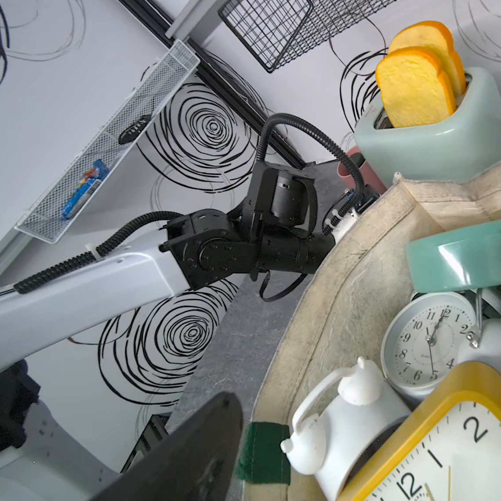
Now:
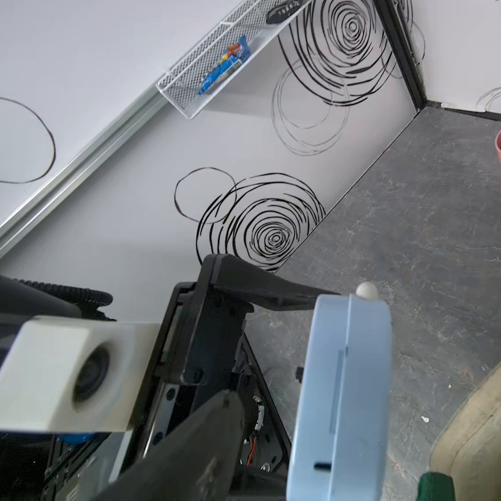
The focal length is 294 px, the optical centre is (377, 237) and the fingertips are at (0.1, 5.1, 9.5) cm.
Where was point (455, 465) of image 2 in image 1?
[292, 415]
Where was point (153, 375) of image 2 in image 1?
out of view
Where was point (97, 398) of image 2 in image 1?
out of view
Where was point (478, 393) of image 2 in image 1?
[287, 342]
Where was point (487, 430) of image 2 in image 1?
[317, 375]
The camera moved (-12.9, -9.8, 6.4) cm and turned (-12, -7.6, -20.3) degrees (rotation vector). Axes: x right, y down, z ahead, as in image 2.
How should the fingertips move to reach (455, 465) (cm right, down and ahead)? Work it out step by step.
Same point in image 1: (292, 415)
Lens distortion: small
Corrected for the turn = (292, 415) rotated by (12, 7.6, 20.3) degrees = (298, 308)
Parallax in x = 298 − 455 = -157 px
Pixels from centre = 298 − 377 = -79 px
Depth = (focal length × move right − pixels from centre × move ahead) ÷ parallax = (294 × (-12.9) − (-79) × 6.4) ÷ (-157) = (-3792.6 − (-505.6)) ÷ (-157) = -3287 ÷ (-157) = 20.9 cm
Right of the camera ≈ 5.5 cm
Down from the camera ≈ 15.2 cm
From the fingertips = (right, down, depth) − fingertips = (5.5, 15.2, 20.9) − (0.1, 5.1, 9.5) = (5.4, 10.1, 11.4) cm
Would closing now pinch that exact spot? no
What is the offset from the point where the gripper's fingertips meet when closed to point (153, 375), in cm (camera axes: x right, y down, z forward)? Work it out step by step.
Same point in image 1: out of view, so can't triangulate
Depth by eye ≈ 16.1 cm
Right of the camera ≈ -12.3 cm
Down from the camera ≈ 7.1 cm
From the fingertips = (right, down, depth) − fingertips = (-12.3, 7.1, 16.1) − (0.1, 5.1, 9.5) = (-12.4, 2.0, 6.6) cm
Would closing now pinch that exact spot? no
